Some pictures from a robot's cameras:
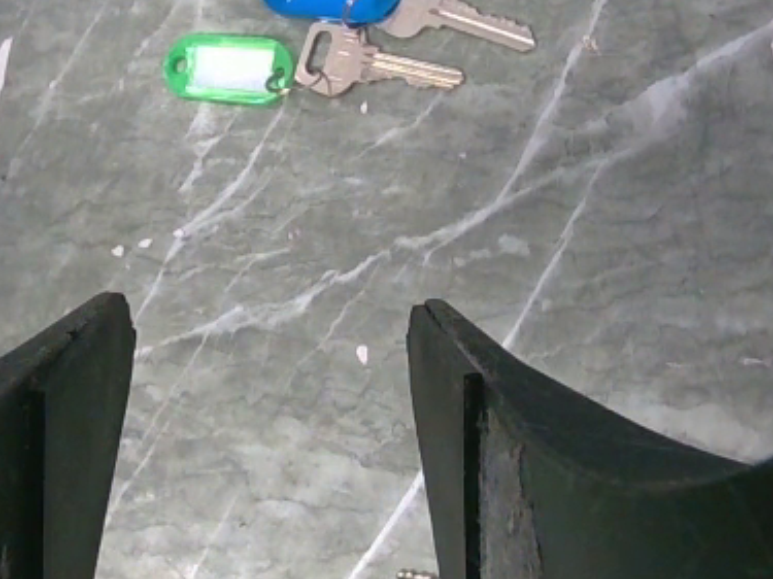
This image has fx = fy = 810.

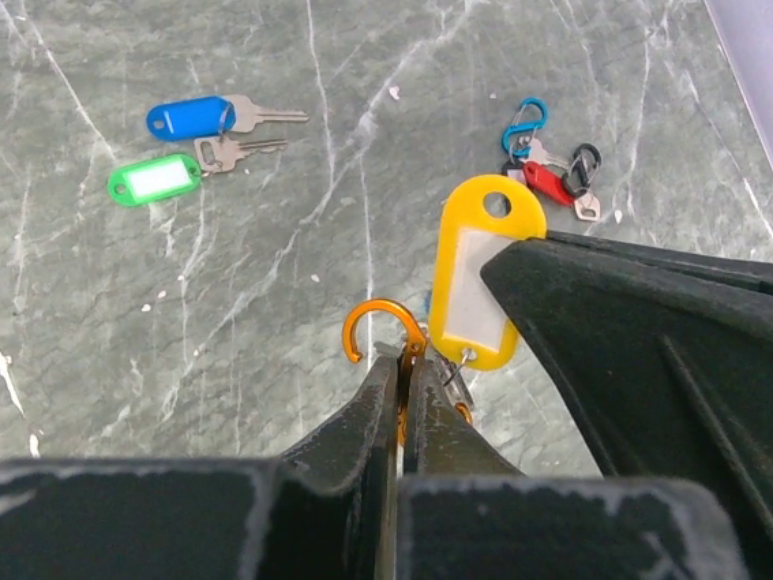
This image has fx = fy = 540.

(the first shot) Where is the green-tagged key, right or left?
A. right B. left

B

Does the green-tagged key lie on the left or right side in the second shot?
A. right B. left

B

